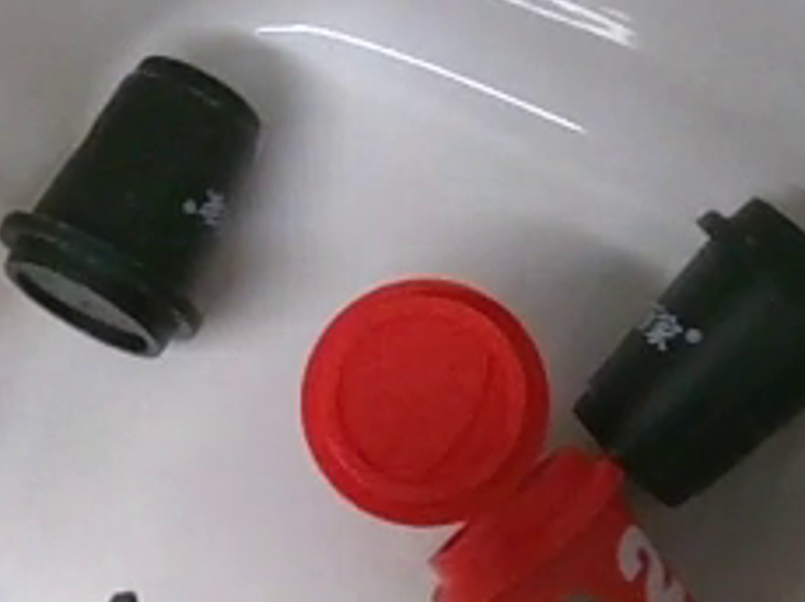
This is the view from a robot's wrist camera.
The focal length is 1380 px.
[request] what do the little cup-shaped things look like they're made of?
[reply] probably plastic
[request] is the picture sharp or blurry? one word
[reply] blurry
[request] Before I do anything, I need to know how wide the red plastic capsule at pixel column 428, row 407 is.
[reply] I'd estimate 3.6 cm.
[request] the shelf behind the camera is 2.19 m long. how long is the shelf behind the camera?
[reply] 2.19 m
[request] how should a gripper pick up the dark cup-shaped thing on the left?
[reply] close gently around the middle of its sides and lift it straight up.
